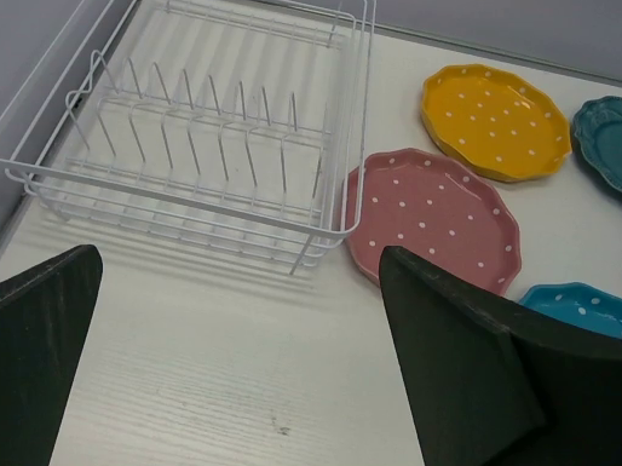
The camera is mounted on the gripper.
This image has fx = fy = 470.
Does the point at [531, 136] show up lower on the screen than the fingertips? No.
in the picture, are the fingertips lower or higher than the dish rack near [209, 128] Lower.
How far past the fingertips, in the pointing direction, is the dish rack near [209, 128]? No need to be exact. Approximately 34 centimetres.
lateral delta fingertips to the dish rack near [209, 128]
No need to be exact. 5 centimetres left.
